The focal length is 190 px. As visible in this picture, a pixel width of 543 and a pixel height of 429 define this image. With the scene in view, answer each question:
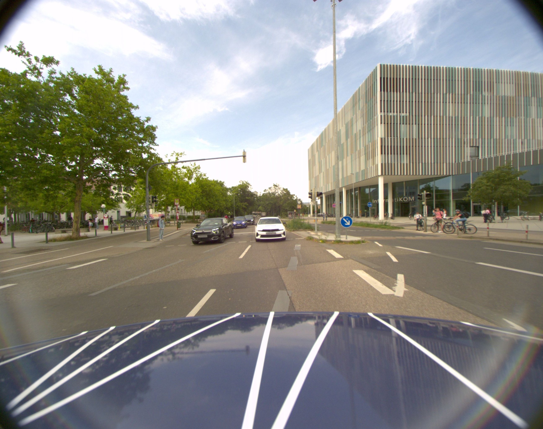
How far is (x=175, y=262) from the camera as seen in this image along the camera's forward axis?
24.1 ft

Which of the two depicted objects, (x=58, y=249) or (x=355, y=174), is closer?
(x=58, y=249)

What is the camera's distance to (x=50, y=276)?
20.0 feet

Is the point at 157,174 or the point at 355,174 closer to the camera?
the point at 157,174

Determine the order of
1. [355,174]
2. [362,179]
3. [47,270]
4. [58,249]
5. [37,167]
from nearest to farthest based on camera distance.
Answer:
[47,270] → [58,249] → [37,167] → [362,179] → [355,174]

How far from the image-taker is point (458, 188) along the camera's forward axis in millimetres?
35234

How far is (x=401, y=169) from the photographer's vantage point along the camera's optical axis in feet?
114

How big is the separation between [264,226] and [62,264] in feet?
29.2

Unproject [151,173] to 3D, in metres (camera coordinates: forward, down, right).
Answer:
(14.90, -3.34, -9.48)

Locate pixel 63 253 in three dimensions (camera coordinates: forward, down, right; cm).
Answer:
(961, 188, -1054)

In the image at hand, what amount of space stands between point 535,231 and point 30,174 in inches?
1274

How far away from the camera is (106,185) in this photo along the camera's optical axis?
648 inches

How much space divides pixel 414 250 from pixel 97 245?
56.9ft

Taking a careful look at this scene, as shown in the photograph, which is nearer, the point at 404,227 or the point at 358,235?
the point at 358,235

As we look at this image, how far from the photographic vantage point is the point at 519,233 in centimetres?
1191

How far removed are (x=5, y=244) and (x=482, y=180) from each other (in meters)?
41.4

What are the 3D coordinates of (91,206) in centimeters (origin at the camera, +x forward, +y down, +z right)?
(2747, -150, -2615)

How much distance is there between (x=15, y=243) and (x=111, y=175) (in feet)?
25.9

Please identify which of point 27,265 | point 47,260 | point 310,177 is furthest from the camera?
point 310,177

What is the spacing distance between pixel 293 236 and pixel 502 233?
13285 millimetres

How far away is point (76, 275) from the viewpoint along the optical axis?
241 inches

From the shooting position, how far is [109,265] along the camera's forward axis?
737 centimetres

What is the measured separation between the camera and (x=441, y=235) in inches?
528
